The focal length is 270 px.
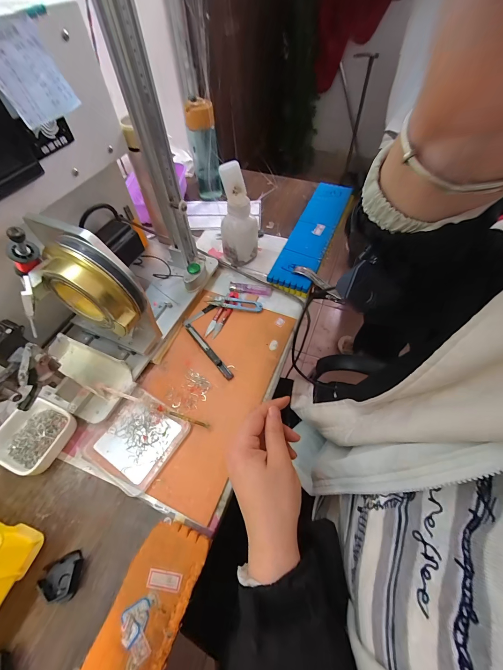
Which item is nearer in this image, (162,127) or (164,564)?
(164,564)

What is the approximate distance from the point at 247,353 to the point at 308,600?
0.951 feet

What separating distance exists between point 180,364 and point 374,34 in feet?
7.59

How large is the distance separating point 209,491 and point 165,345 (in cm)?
22.4

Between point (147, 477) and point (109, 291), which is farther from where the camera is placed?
point (147, 477)

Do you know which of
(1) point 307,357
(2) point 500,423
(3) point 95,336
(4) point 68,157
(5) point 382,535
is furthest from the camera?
(1) point 307,357

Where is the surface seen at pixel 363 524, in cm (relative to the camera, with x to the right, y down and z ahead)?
(10.0, 17.0, 24.4)

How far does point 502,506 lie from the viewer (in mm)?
175

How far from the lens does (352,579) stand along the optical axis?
242 mm

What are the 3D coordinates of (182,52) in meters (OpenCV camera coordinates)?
(-0.205, -0.844, 0.816)

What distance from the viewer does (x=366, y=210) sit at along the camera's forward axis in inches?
7.28

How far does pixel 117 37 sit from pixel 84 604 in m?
0.58

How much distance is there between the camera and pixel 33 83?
0.28m

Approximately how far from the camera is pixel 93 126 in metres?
0.36

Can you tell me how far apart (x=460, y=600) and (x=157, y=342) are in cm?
41.0

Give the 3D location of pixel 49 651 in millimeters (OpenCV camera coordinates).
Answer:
(-198, 311, 268)

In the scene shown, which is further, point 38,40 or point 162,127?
point 162,127

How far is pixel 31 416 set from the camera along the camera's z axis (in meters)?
0.38

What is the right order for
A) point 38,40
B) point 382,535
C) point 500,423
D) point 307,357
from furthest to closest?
1. point 307,357
2. point 38,40
3. point 382,535
4. point 500,423

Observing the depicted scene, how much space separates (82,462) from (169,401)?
0.424 feet

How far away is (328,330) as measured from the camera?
49.50 inches

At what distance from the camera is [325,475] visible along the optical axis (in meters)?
0.31

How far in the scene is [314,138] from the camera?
178.9 cm
